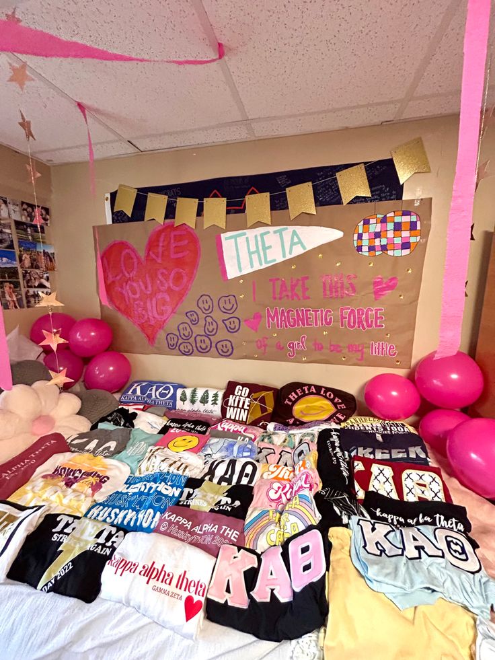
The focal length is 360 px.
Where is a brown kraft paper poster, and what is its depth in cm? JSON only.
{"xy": [271, 284], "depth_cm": 167.5}
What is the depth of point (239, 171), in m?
1.647
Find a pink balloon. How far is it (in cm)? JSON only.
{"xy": [449, 380], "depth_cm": 137.9}
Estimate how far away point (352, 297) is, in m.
1.604
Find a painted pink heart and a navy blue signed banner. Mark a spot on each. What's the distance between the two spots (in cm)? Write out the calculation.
Painted pink heart: pixel (151, 276), depth ≈ 181.9 cm
Navy blue signed banner: pixel (268, 184), depth ≈ 161.7 cm
Difference across the image ≈ 68.8 cm
Depth difference = 181.9 - 161.7 = 20.2 cm
Total distance = sqrt(difference across the image^2 + depth difference^2) = sqrt(68.8^2 + 20.2^2) = 71.7 cm
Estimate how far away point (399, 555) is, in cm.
97.9
